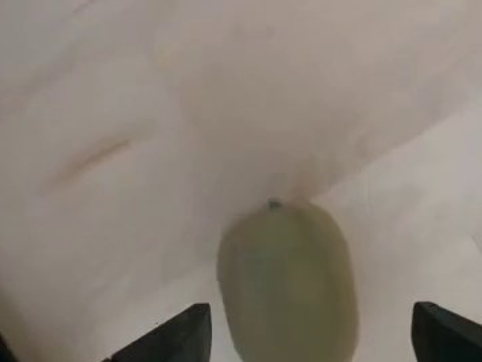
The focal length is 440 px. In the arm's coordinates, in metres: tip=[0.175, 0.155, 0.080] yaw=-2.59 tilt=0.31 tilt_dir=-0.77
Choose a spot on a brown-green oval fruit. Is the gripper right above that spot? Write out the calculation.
Brown-green oval fruit: at (285, 274)
Where the gripper would land: (308, 288)
Error right in the image ≈ -0.009 m
Error up in the image ≈ 0.004 m
Image right, in the arm's axes = (cos(yaw), sin(yaw)) = (cos(-2.59), sin(-2.59)) = (-0.852, -0.524)
Image up, in the arm's axes = (-sin(yaw), cos(yaw)) = (0.524, -0.852)
Move = error right · image right + error up · image up = -0.009 · (-0.852, -0.524) + 0.004 · (0.524, -0.852) = (0.010, 0.001) m
Goal = tip + move = (0.175, 0.155) + (0.010, 0.001) = (0.185, 0.156) m
Length of the move = √(0.010² + 0.001²) = 0.010 m
Lined up (within 0.02 m)? 0.010 < 0.02, so yes
